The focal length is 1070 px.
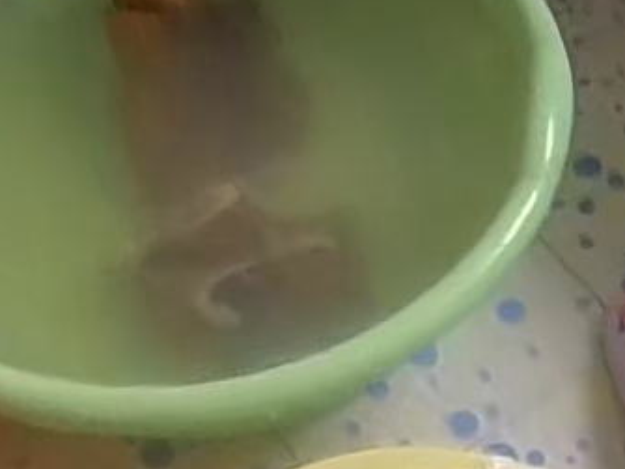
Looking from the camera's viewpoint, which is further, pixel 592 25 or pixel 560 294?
pixel 592 25

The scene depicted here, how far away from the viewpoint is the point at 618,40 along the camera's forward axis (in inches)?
41.72

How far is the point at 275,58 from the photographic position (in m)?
0.958

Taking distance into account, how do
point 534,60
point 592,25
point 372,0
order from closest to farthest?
point 534,60 < point 372,0 < point 592,25

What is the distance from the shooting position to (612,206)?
3.171 feet

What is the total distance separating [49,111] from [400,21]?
0.312 meters

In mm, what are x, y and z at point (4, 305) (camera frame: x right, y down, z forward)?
(-251, 58, 895)

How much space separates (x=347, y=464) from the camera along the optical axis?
674 mm

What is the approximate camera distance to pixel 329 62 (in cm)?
94.4

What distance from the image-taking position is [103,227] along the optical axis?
3.129 feet

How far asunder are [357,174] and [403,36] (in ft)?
0.407

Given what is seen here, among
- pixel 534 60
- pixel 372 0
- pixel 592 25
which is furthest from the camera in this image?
pixel 592 25

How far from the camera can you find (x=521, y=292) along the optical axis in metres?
0.931

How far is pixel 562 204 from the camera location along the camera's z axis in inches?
38.05

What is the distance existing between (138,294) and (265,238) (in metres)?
0.106

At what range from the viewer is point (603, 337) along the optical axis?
899 millimetres

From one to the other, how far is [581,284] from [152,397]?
423 mm

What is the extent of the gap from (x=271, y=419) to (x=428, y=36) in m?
0.375

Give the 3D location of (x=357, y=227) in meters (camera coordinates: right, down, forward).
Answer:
(0.038, -0.006, 0.891)

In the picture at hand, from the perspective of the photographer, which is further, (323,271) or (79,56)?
(79,56)

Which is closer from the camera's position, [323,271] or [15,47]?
[323,271]

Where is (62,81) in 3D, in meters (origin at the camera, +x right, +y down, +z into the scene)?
(-0.217, -0.133, 0.957)

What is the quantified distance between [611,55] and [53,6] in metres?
0.536
